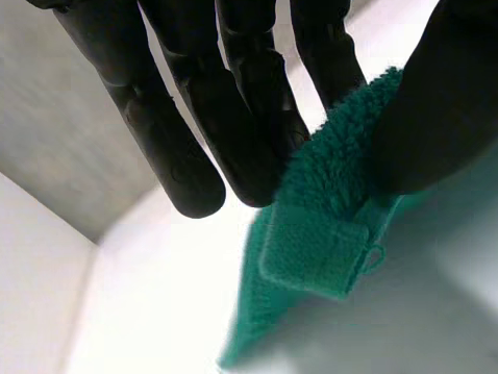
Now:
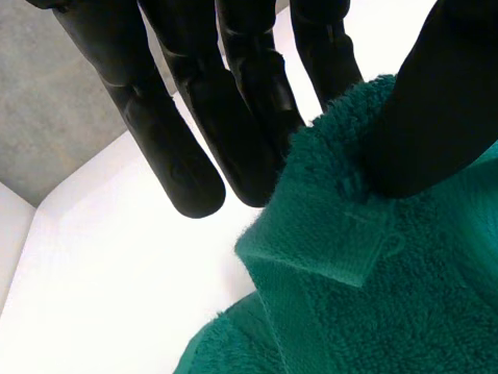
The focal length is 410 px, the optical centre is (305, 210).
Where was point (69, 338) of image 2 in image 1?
[133, 368]
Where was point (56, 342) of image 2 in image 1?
[122, 372]
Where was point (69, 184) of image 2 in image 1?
[126, 222]
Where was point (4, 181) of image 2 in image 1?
[69, 221]
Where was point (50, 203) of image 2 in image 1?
[109, 238]
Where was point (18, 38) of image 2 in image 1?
[83, 91]
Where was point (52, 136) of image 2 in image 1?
[111, 178]
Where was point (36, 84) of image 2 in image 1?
[98, 131]
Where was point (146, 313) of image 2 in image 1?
[206, 343]
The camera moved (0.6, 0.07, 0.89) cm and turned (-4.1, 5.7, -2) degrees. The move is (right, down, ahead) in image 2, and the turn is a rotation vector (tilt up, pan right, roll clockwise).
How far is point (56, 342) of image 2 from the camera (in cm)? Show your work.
Same point in image 1: (122, 372)
Lens distortion: small
Corrected for the turn = (122, 372) rotated by (4.1, -5.7, 2) degrees = (71, 339)
Parallax in x = 71 − 56 = 15 px
Pixels from centre = 71 − 305 = -234 px
Depth = (focal length × move right − pixels from centre × move ahead) / parallax = (410 × 0.6 − (-234) × 0.89) / 15 = (246 − (-208.26)) / 15 = 454.26 / 15 = 30.3 cm
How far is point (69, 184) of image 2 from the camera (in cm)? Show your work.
Same point in image 1: (126, 222)
Lens distortion: small
Corrected for the turn = (126, 222) rotated by (4.1, -5.7, 2) degrees = (75, 185)
Parallax in x = 75 − 69 = 6 px, too small to triangulate
Depth ≈ 60.1 cm
